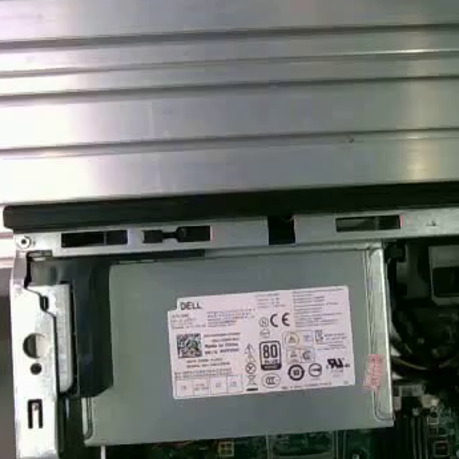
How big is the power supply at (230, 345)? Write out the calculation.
Actual size ≈ 11.7 cm
Edges: (111, 354), (387, 335)
Apparent size = √((387 - 111)² + (354 - 335)²) = 277 px
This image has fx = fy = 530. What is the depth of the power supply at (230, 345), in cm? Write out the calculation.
Distance = focal length · actual size / apparent size = 530 · 11.7 / 277 = 22.4 cm
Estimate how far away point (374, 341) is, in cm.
22.3
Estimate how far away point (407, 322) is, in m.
0.37
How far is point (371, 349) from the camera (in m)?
0.22
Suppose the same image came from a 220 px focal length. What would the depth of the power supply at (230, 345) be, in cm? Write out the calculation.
Distance = focal length · actual size / apparent size = 220 · 11.7 / 277 = 9.3 cm
